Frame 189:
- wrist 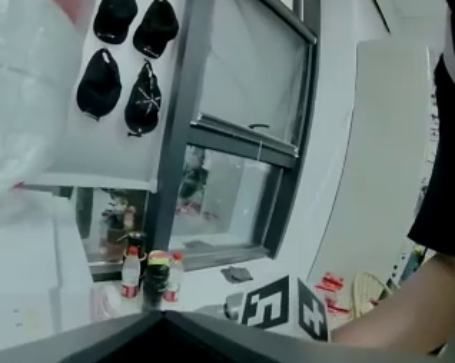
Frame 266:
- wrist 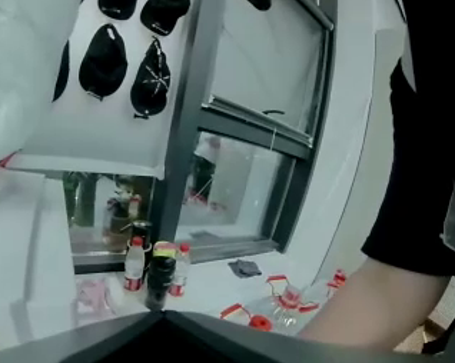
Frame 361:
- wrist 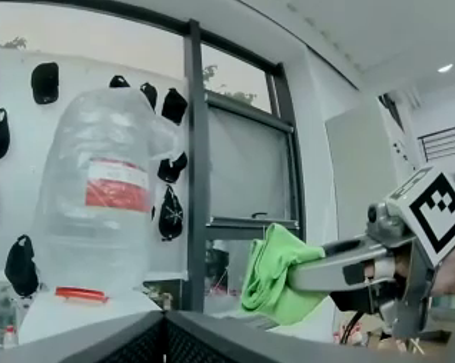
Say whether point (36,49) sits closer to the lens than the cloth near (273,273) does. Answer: No.
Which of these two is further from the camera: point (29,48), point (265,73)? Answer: Point (265,73).
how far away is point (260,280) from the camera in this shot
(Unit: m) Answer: 0.23 m.
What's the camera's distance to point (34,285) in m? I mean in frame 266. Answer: 0.07 m.
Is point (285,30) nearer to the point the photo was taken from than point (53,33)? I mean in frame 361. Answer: No.
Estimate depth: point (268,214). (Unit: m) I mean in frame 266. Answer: 1.42 m.
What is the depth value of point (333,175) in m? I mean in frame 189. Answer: 1.26 m.
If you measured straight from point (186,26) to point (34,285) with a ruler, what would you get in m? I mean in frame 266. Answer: 0.89 m.
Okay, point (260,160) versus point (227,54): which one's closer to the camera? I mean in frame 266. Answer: Point (227,54).
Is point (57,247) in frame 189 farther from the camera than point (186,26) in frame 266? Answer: No.
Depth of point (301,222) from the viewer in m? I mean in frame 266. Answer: 1.34 m.
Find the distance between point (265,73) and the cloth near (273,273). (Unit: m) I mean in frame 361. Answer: 2.21 m.
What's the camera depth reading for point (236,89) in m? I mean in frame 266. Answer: 0.90 m.
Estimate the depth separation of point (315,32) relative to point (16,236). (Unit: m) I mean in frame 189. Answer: 1.27 m.
